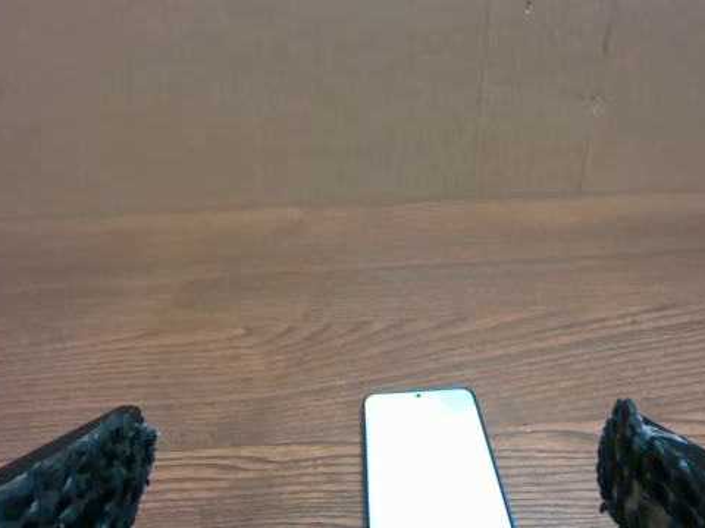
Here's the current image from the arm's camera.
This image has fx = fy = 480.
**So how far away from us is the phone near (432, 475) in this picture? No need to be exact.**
270 mm

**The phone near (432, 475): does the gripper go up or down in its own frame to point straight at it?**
down

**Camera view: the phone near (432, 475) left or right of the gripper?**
right

